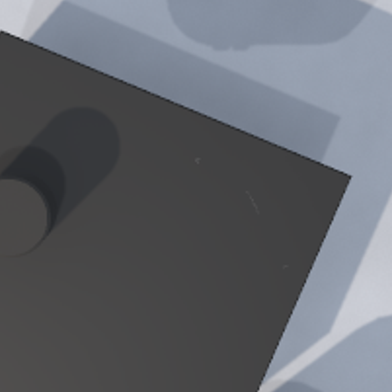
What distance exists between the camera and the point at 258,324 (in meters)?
0.286

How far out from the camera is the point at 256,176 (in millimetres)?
282

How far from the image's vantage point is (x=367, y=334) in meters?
0.349

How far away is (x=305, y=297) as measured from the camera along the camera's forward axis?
1.132 feet

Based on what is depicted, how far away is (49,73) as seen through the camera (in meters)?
0.273

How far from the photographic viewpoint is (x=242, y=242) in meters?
0.283

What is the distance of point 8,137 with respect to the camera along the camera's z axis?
27.4 cm
